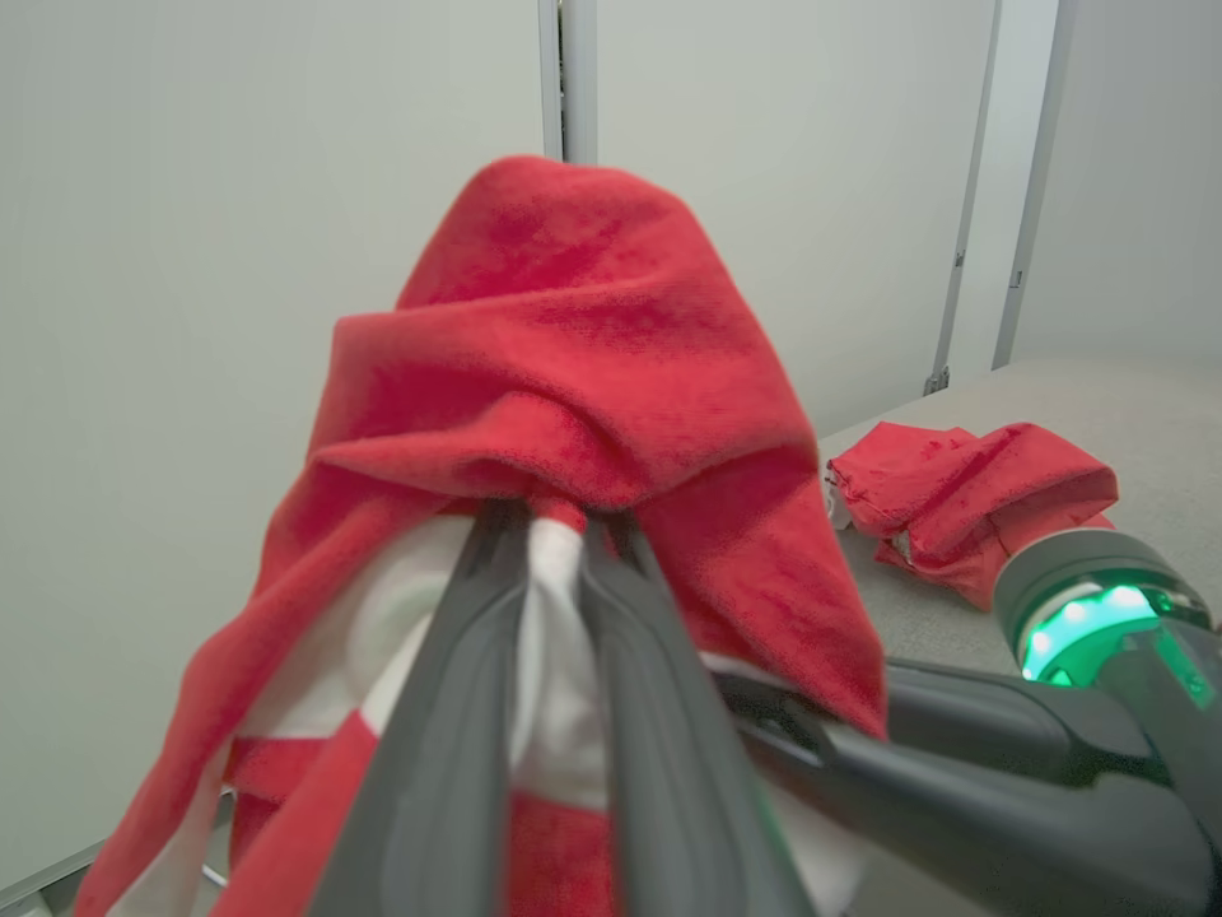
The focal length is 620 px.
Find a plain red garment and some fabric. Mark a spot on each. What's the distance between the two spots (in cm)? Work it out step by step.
Plain red garment: pixel (955, 494), depth: about 44.0 cm
Fabric: pixel (564, 380), depth: about 8.7 cm
Offset in the image plane: about 27.8 cm
Depth offset = 44.0 - 8.7 = 35.3 cm
Total distance = sqrt(offset in the image plane^2 + depth offset^2) = sqrt(27.8^2 + 35.3^2) = 44.9 cm
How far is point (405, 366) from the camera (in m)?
0.097
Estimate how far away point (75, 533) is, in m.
0.527
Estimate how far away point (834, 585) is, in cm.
9.5
